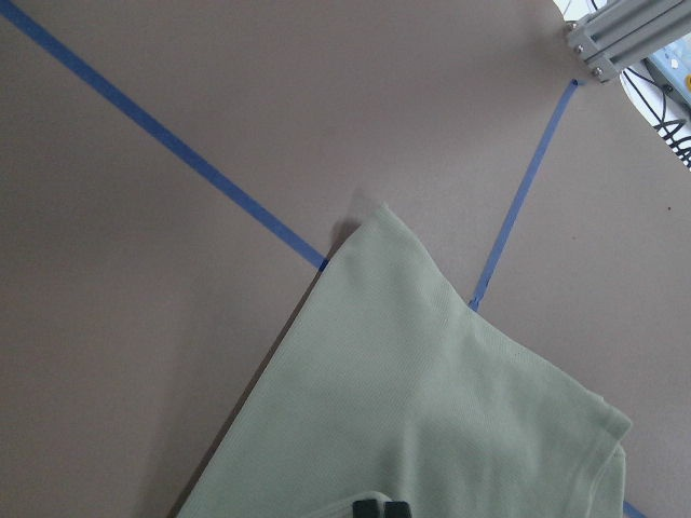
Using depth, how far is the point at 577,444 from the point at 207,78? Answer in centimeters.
41.4 centimeters
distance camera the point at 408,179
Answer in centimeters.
40.4 centimeters
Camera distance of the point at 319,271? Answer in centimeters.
35.1 centimeters
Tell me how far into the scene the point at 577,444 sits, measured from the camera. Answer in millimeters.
429 millimeters
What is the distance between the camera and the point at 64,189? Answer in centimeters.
28.7 centimeters
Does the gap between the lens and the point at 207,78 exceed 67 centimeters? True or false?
False
